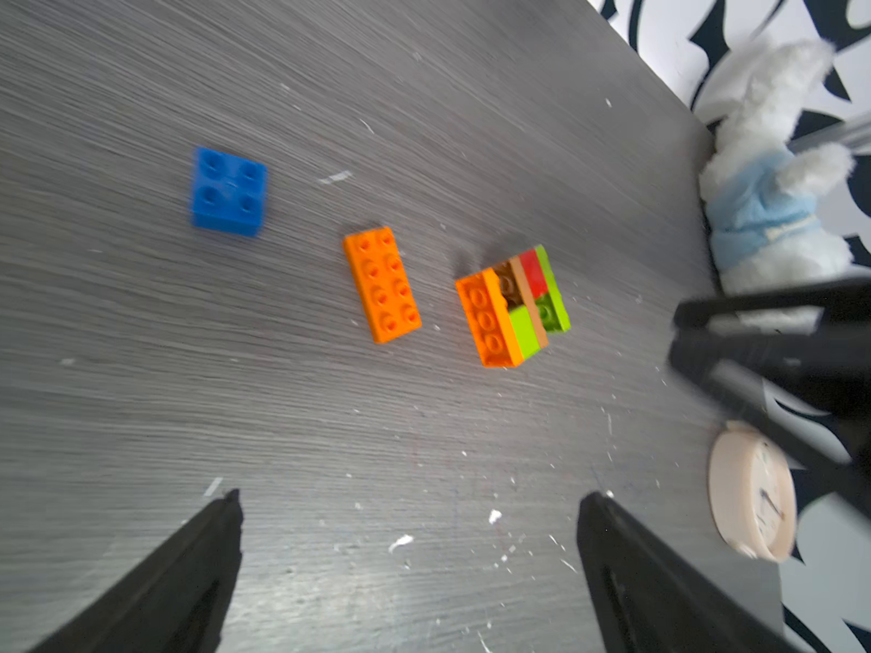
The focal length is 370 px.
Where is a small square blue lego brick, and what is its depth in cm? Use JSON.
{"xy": [229, 186], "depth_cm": 18.0}
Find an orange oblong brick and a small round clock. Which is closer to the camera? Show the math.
Orange oblong brick: at (370, 248), depth: about 22.4 cm
Small round clock: at (748, 484), depth: about 39.0 cm
Compare the depths: 22.4 < 39.0
Closer: orange oblong brick
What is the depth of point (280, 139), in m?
0.22
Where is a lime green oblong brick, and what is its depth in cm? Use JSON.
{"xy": [556, 322], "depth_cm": 27.0}
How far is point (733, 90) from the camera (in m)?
0.55
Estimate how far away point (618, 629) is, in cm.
8.0
